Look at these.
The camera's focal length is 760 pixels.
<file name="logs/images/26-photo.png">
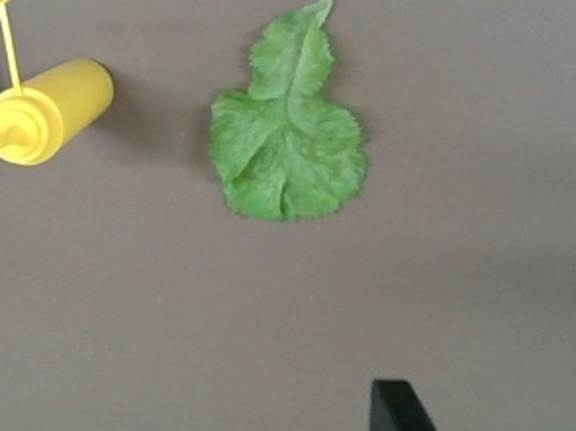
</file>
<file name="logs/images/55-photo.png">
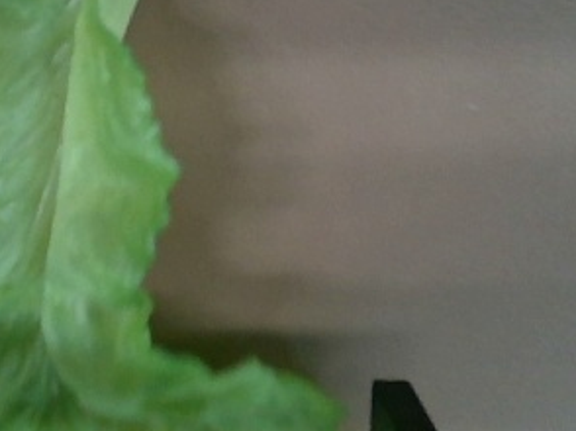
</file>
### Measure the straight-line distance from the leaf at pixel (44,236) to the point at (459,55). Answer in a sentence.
The leaf at pixel (44,236) and the point at (459,55) sit about 81mm from each other.

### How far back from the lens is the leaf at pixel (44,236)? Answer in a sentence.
The z-distance from the camera to the leaf at pixel (44,236) is 135mm.

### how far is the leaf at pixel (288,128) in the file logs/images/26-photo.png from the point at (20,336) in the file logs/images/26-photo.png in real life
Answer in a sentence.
The leaf at pixel (288,128) in the file logs/images/26-photo.png lies at a distance from the point at (20,336) in the file logs/images/26-photo.png of about 287mm.

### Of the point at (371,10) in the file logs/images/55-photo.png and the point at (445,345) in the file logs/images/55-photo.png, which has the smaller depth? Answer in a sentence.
Between the point at (371,10) in the file logs/images/55-photo.png and the point at (445,345) in the file logs/images/55-photo.png, the one that comes first in depth is the point at (371,10) in the file logs/images/55-photo.png.

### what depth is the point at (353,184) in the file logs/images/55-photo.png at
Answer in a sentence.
Looking through the camera, the point at (353,184) in the file logs/images/55-photo.png is about 148mm away.

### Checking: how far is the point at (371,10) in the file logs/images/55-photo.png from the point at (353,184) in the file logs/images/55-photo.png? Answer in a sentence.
In the real scene, the point at (371,10) in the file logs/images/55-photo.png and the point at (353,184) in the file logs/images/55-photo.png are separated by 34mm, point to point.

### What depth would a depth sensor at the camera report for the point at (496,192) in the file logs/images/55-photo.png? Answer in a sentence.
Looking through the camera, the point at (496,192) in the file logs/images/55-photo.png is about 150mm away.

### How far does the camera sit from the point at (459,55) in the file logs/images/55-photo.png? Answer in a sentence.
The distance between the lens and the point at (459,55) in the file logs/images/55-photo.png is 137mm.

